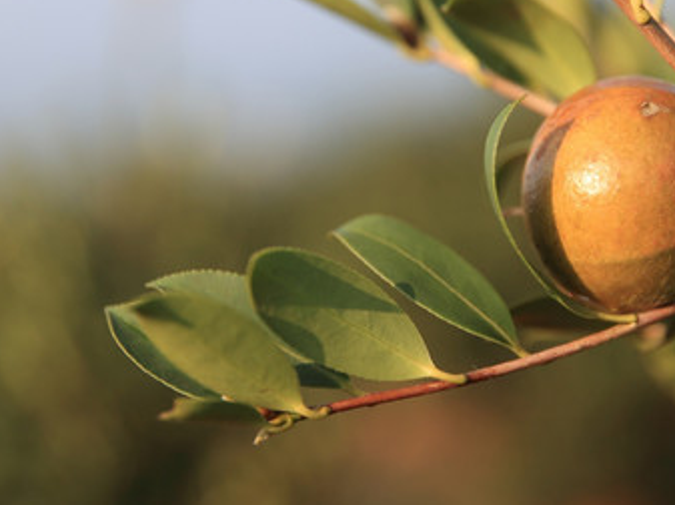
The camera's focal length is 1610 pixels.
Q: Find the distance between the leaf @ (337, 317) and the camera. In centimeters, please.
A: 25.6 cm
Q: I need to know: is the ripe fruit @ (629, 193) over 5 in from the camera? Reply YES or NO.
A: YES
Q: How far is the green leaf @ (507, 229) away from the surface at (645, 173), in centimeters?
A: 2.5 cm
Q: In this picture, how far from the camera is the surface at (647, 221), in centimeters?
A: 25.8 cm
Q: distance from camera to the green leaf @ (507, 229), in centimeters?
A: 25.2 cm
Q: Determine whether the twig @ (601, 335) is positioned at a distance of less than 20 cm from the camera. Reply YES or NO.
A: NO
